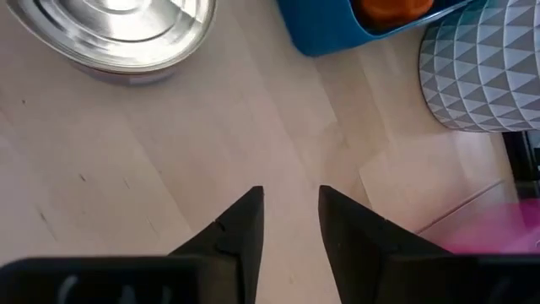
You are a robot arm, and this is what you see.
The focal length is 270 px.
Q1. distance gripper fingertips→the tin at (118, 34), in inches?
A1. 5 inches

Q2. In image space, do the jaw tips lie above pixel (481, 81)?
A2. No

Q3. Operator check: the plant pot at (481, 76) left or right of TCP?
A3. Right

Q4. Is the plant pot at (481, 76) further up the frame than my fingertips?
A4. Yes

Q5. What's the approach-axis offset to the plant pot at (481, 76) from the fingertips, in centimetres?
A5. 14 centimetres

